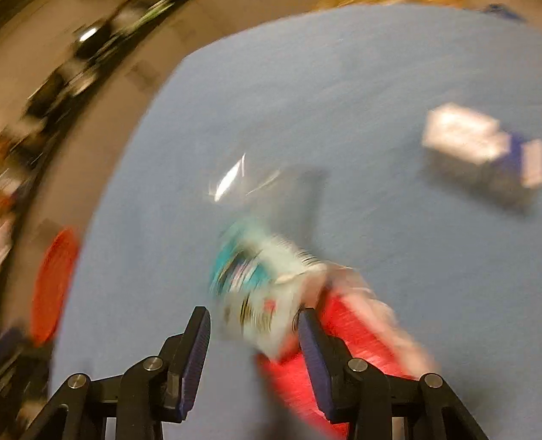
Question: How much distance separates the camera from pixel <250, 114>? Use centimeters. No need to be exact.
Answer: around 27 cm

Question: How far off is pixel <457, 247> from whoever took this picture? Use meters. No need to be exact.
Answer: around 0.13 m

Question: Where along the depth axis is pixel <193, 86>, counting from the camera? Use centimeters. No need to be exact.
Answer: around 37 cm

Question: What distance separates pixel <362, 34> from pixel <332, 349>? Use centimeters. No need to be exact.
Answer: around 35 cm

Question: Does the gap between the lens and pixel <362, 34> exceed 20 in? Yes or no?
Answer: no

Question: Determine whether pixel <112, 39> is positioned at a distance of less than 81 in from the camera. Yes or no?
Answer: yes

